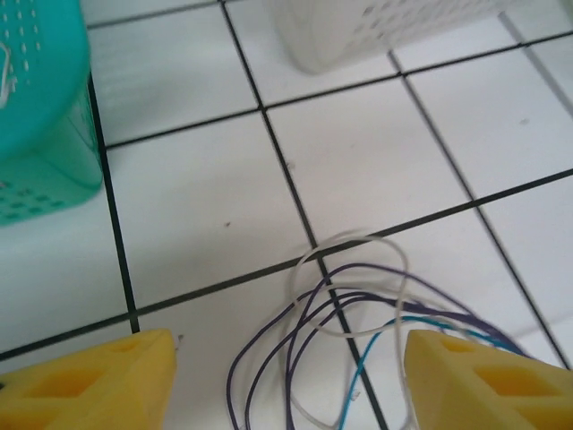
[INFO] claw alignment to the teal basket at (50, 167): left: 9.4 centimetres and up: 2.8 centimetres
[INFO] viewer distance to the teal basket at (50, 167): 13.8 centimetres
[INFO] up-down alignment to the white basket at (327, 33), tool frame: up: 7.6 centimetres
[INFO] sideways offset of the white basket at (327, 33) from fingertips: right: 2.0 centimetres
